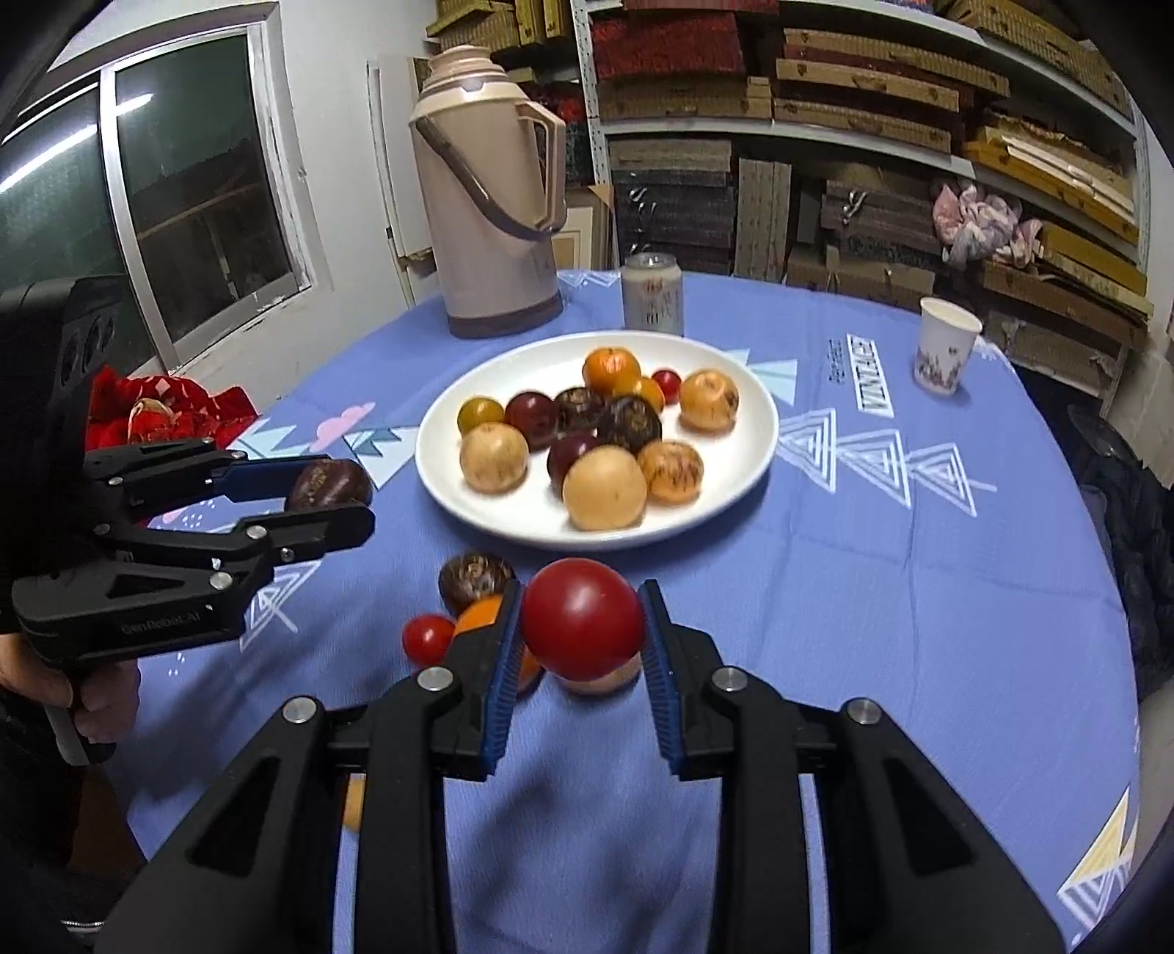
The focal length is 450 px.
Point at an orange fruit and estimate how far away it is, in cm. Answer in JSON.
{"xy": [605, 365], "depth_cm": 34.1}
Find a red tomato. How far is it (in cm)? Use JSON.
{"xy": [580, 610], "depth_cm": 10.0}
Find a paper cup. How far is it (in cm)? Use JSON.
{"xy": [952, 329], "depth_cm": 29.8}
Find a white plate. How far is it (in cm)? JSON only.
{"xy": [532, 514], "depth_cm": 27.8}
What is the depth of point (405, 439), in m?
0.376
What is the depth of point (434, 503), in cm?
31.0
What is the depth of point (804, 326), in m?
0.471
